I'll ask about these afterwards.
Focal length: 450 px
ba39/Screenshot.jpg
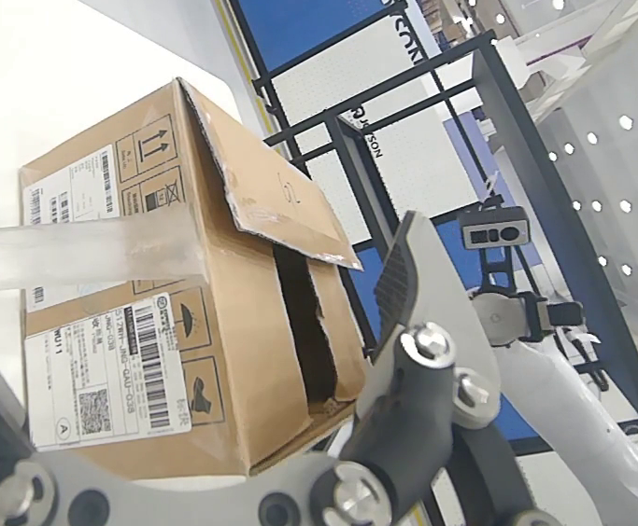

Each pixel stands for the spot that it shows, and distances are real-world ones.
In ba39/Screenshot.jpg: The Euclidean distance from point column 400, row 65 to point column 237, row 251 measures 3.17 m.
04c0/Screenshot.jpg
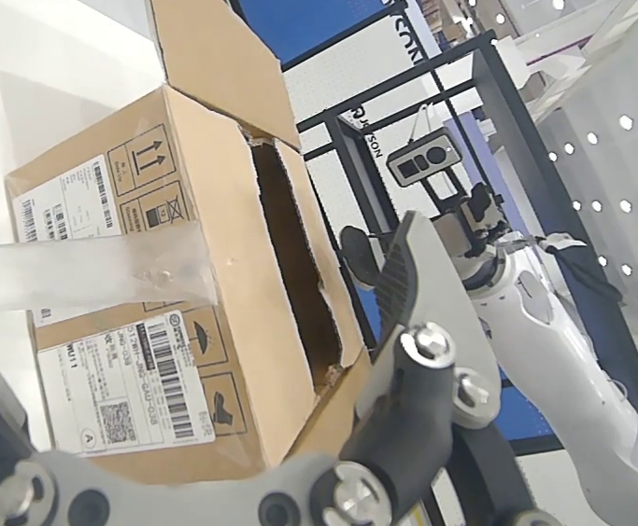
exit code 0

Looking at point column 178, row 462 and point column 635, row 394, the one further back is point column 635, row 394.
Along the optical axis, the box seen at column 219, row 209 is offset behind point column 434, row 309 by 0.17 m.
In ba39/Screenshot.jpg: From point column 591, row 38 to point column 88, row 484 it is 6.12 m.
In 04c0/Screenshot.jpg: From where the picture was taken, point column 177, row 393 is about 0.26 m away.
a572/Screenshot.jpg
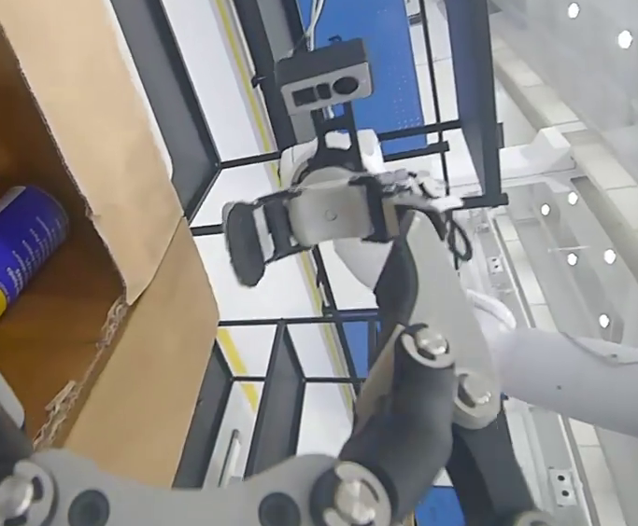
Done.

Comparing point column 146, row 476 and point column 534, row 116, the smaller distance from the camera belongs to point column 146, row 476.
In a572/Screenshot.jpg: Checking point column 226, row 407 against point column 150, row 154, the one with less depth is point column 150, row 154.
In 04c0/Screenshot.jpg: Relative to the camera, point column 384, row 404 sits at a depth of 0.09 m.
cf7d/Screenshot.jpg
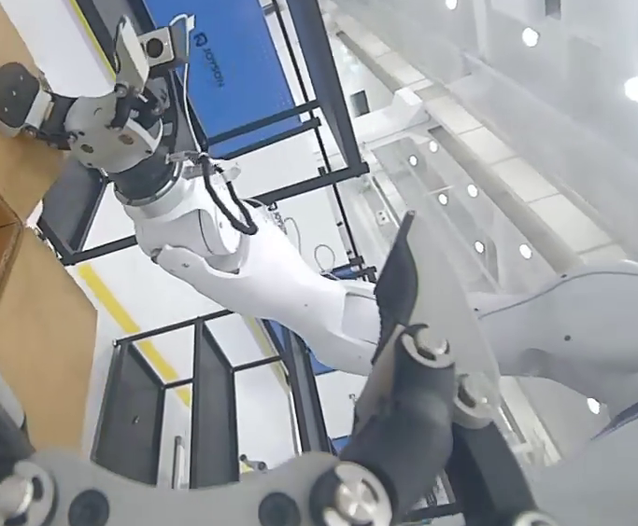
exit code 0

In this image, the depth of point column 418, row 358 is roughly 0.09 m.
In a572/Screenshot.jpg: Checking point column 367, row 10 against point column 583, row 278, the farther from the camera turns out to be point column 583, row 278.
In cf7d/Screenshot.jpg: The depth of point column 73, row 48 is 2.24 m.
